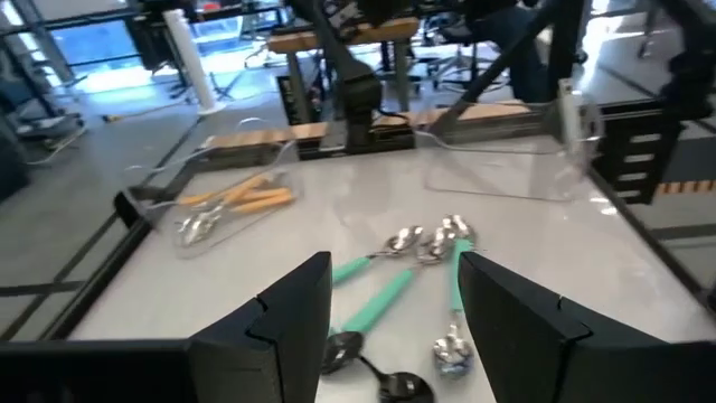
Prompt: How far off are the gripper fingertips from the teal spoons @ (x=385, y=297)?
[A] 7.2 inches
[B] 12.4 inches
Response: B

